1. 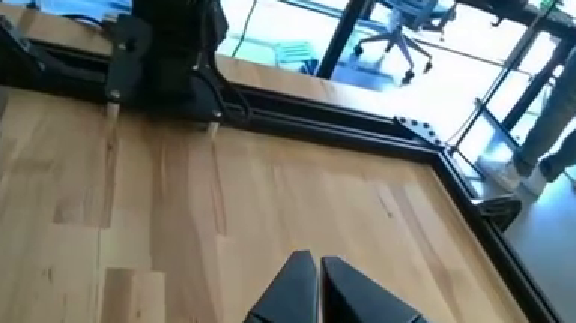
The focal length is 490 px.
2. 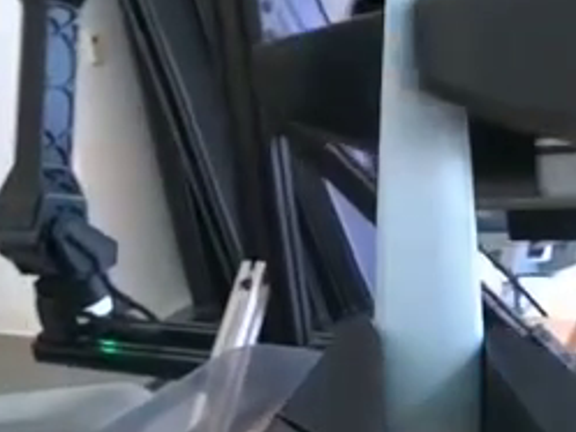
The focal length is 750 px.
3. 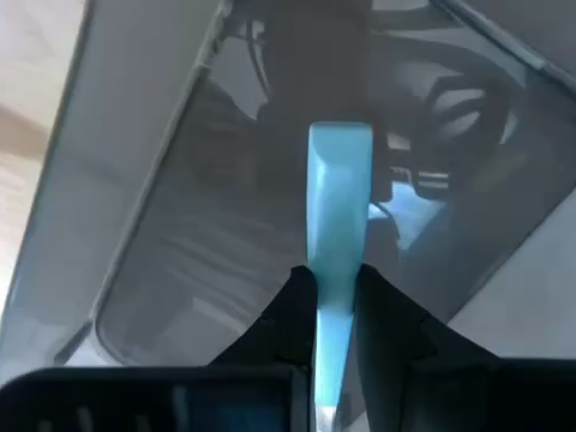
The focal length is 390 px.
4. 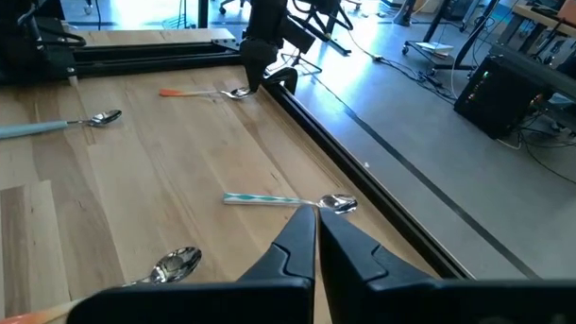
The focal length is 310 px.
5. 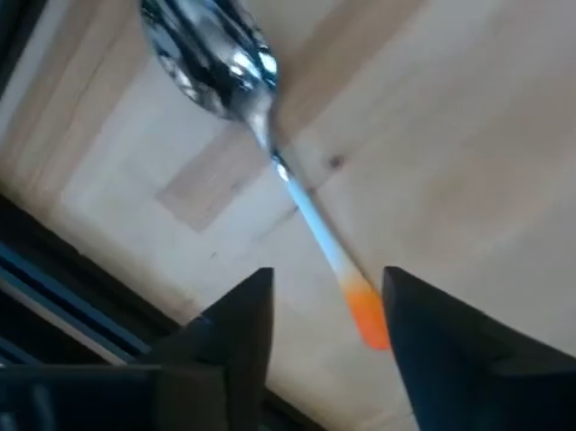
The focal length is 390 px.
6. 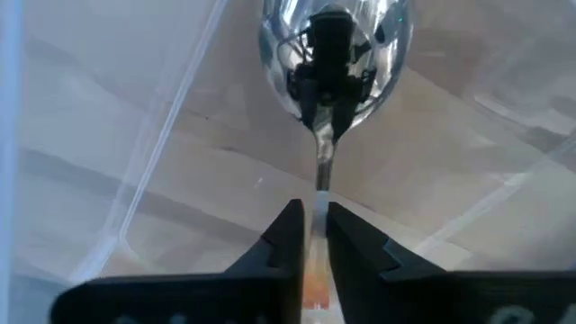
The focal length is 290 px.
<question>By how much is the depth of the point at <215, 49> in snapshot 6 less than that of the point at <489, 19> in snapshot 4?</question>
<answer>10.4 ft</answer>
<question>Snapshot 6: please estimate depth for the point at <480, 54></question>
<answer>0.3 ft</answer>
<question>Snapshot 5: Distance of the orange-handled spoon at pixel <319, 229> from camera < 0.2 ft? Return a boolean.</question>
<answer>false</answer>
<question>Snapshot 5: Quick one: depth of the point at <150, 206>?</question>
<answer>0.5 ft</answer>
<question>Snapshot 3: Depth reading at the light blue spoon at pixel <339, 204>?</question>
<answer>0.3 ft</answer>
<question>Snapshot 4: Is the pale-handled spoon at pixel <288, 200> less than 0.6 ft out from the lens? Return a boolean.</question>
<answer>false</answer>
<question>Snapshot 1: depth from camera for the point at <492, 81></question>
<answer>12.4 ft</answer>
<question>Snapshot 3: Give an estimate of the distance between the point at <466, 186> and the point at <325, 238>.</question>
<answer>0.2 ft</answer>
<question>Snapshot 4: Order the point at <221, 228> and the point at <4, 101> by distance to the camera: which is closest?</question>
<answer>the point at <221, 228></answer>
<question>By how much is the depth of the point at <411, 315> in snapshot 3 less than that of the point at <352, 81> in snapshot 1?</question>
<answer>10.3 ft</answer>
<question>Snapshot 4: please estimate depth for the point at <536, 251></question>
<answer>5.7 ft</answer>
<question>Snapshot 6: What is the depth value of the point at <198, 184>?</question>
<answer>0.4 ft</answer>
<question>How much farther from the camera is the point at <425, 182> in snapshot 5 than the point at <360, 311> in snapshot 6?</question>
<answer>0.2 ft</answer>
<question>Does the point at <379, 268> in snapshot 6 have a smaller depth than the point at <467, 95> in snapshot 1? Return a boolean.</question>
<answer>true</answer>
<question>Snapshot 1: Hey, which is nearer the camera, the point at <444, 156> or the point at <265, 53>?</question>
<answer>the point at <444, 156></answer>
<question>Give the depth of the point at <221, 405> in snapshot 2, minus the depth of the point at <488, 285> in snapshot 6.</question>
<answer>1.6 ft</answer>
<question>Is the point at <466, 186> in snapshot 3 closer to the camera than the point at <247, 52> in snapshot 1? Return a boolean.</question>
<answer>true</answer>
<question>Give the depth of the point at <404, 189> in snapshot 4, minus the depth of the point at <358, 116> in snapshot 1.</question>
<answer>4.0 ft</answer>
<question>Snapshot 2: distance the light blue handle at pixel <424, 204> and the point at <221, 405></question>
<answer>1.4 ft</answer>
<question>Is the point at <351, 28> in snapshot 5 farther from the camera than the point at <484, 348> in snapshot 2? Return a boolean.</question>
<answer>true</answer>
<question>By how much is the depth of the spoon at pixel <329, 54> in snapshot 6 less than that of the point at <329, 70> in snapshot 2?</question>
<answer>0.2 ft</answer>
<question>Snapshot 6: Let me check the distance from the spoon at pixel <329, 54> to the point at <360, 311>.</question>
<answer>0.2 ft</answer>
